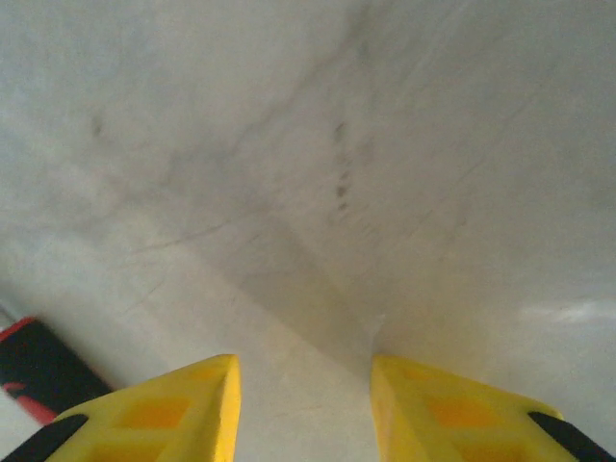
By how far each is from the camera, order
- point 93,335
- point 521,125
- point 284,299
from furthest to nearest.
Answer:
point 93,335 → point 284,299 → point 521,125

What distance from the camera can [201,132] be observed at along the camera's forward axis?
0.259ft

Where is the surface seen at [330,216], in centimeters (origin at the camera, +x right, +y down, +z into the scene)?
(0.6, -0.3, 7.9)

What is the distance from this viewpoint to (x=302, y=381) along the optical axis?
0.099m

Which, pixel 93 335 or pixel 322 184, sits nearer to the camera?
pixel 322 184

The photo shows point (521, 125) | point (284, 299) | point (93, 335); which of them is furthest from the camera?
point (93, 335)

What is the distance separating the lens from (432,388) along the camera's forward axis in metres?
0.072

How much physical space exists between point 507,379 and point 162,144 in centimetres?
9.2

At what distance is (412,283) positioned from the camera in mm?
80

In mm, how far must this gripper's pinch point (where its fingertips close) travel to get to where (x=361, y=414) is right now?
20

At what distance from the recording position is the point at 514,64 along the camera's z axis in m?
0.061

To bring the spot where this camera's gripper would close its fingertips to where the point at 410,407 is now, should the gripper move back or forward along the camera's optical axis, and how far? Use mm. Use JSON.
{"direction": "back", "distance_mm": 28}

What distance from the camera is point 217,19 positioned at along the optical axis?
0.070 metres

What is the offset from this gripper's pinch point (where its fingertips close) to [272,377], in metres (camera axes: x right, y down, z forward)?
(-0.009, 0.004, 0.009)

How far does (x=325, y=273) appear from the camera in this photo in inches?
3.34

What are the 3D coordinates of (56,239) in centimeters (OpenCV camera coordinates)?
(-6.8, 0.2, 10.4)

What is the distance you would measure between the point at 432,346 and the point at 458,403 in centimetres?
1.5

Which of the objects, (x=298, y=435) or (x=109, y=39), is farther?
(x=298, y=435)

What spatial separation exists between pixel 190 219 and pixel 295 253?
2.6cm

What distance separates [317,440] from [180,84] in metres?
0.099

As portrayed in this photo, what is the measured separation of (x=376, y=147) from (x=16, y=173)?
0.094 metres

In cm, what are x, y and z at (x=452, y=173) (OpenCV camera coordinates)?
(2.8, -1.1, 6.9)

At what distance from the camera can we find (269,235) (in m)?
0.085

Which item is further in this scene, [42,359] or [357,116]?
[42,359]

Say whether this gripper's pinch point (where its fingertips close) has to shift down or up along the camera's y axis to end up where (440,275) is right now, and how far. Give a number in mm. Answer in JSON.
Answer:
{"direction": "up", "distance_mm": 26}

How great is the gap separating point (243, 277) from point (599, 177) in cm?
7.3

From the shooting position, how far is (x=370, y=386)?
0.306ft
